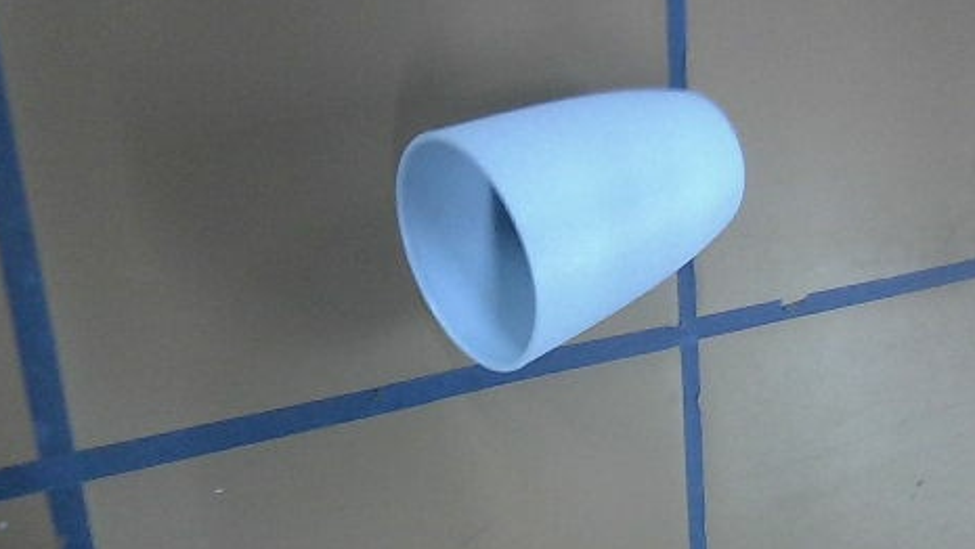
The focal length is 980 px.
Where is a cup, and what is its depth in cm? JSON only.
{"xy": [548, 212], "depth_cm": 29.0}
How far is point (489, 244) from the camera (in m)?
0.342
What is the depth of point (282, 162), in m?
0.316
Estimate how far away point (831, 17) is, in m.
0.431
